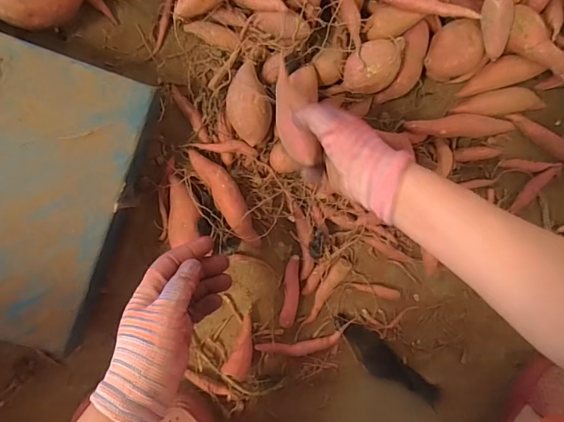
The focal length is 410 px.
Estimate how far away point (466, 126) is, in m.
0.534
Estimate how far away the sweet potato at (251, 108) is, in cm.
48.3
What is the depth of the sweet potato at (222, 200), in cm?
50.1
